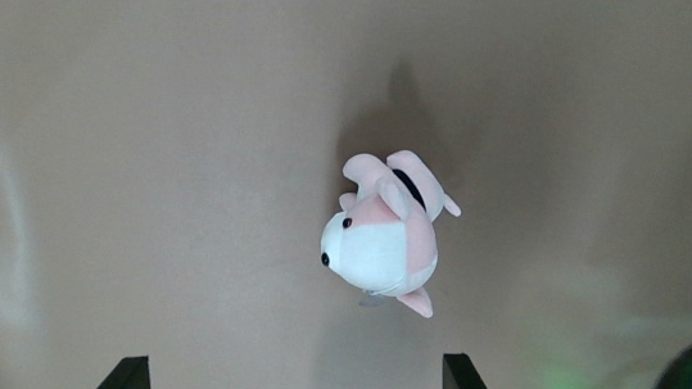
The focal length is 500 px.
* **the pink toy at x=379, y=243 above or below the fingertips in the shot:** above
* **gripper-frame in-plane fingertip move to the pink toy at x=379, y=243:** 2.4 in right / 1.3 in down
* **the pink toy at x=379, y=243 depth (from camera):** 18.3 in
